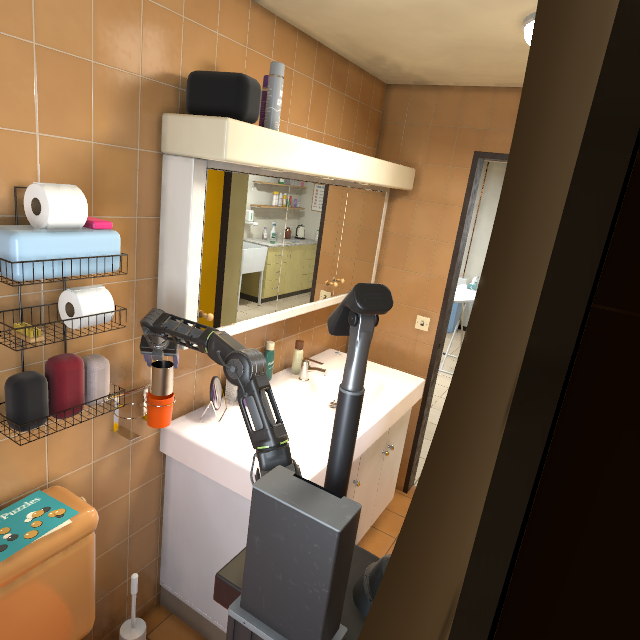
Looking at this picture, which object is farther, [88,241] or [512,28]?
[512,28]

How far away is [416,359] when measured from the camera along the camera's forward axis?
2.856m

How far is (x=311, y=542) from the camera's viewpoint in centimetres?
85.8

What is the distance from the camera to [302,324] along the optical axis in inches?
99.76

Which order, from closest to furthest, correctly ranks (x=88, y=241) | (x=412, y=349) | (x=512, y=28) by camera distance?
(x=88, y=241)
(x=512, y=28)
(x=412, y=349)

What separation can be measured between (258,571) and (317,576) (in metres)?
0.144

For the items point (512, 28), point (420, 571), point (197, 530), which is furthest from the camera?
point (197, 530)

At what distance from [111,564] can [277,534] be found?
1217 millimetres

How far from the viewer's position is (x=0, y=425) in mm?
1274

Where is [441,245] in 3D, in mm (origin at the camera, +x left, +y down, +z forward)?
(-679, -416, 2661)

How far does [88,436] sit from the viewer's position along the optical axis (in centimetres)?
152.9

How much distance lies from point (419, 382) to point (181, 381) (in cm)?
128.5

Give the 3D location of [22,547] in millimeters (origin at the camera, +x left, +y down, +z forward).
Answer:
(745, 569, 1193)

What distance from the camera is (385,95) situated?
267.5cm

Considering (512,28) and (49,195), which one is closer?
(49,195)

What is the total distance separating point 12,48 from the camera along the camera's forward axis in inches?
42.45

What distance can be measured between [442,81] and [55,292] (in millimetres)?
2097

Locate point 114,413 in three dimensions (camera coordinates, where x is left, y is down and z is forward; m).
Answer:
(0.658, 0.299, 1.525)

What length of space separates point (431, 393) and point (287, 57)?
199.2 centimetres

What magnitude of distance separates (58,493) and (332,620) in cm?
92.8

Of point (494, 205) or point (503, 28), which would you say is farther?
point (494, 205)

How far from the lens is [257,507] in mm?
913

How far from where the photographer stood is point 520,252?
0.027 metres
